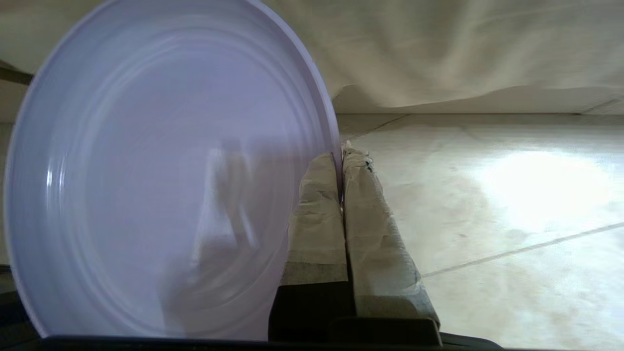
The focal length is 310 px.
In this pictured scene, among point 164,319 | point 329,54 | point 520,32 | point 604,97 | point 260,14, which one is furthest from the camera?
point 604,97

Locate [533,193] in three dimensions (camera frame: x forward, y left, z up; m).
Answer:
(0.576, -0.407, -0.029)

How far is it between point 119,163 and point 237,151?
77 mm

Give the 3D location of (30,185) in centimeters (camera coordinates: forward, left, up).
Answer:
(17.8, 16.1, -0.5)

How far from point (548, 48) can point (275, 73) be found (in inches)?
9.24

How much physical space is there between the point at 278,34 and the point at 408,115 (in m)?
0.562

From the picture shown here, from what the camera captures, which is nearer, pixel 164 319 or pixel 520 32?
pixel 164 319

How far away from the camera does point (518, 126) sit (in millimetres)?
585

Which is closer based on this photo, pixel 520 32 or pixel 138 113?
pixel 138 113

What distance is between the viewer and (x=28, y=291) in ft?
0.540

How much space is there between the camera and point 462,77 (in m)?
0.294

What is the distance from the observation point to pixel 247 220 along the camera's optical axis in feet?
0.546

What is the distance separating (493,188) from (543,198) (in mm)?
84

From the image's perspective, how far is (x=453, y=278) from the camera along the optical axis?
24.62 inches

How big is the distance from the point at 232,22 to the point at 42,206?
0.151 meters

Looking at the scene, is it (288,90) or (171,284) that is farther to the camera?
(171,284)

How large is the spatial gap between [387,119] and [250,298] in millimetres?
578

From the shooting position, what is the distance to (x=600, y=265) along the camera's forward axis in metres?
0.541

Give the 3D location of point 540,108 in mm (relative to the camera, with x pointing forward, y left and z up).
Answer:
(526, -384, 117)

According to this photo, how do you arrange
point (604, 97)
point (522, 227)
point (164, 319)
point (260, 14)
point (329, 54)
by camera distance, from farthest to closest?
point (522, 227) > point (604, 97) > point (329, 54) > point (164, 319) > point (260, 14)

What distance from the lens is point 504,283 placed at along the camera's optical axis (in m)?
0.591

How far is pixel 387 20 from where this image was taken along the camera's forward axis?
24.8 centimetres

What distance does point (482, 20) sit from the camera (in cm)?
23.3
